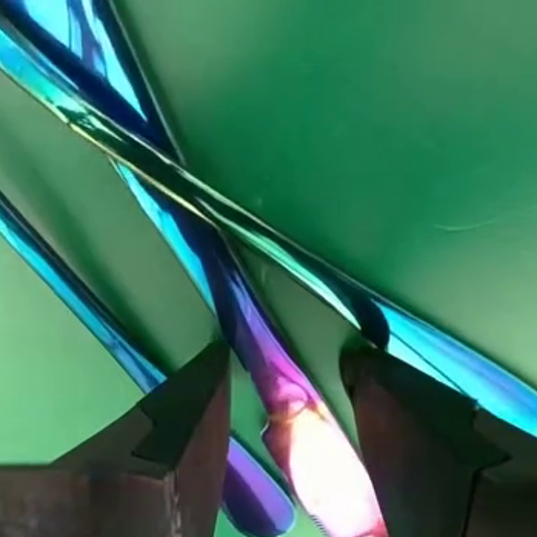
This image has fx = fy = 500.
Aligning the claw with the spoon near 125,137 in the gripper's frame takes 3 cm left and 5 cm up.
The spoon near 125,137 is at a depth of 9 cm.
